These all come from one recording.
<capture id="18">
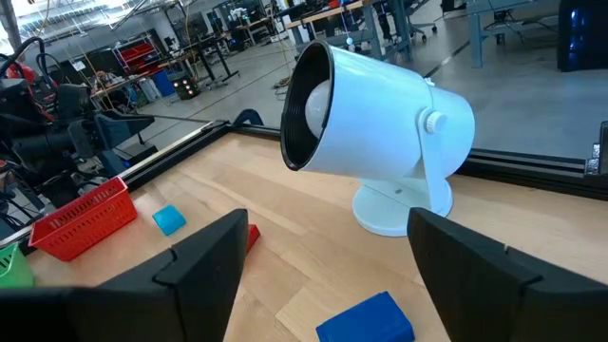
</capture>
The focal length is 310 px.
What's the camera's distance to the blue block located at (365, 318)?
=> 8.9 in
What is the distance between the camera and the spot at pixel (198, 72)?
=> 197.1 in
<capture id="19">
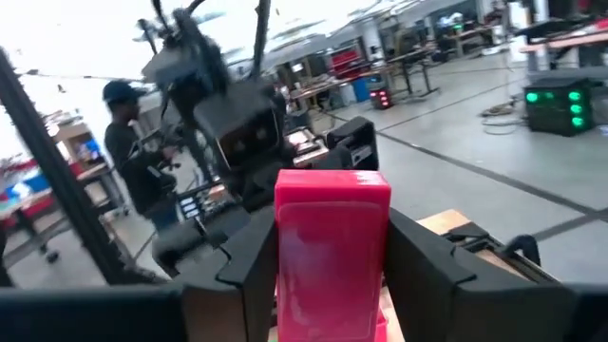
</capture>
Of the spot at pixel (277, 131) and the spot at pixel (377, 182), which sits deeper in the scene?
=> The spot at pixel (277, 131)
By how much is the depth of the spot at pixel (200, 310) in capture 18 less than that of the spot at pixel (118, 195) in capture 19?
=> 191.8 in
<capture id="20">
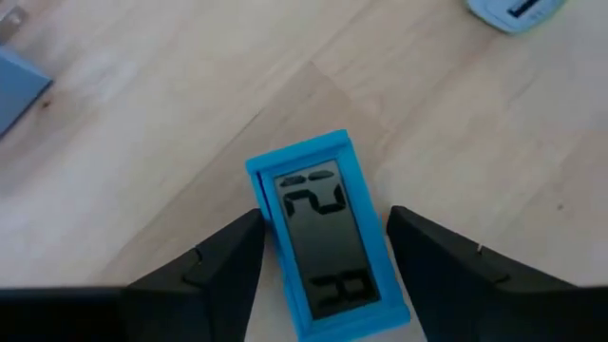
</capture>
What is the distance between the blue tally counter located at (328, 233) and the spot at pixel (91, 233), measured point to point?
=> 3.3 in
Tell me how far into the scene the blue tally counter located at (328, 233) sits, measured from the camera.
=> 3.7 in
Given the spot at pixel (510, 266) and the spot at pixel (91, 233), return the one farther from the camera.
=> The spot at pixel (91, 233)
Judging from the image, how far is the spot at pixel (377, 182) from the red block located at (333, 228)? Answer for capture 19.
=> 0.7 in
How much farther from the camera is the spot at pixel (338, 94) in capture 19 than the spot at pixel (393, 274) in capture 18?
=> 215.1 in
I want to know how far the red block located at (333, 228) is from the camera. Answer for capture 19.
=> 3.6 in
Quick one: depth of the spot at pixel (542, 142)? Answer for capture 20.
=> 4.2 in
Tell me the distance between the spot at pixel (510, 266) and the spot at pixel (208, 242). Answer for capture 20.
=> 2.7 in
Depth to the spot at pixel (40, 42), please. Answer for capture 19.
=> 153.3 in
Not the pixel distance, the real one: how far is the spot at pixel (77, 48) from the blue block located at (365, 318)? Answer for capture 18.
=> 220.4 in
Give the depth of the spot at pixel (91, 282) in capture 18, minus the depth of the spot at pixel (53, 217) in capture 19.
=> -148.9 in
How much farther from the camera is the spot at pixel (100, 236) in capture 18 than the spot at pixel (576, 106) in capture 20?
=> 16.3 in
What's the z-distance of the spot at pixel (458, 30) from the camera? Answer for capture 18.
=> 153.8 in
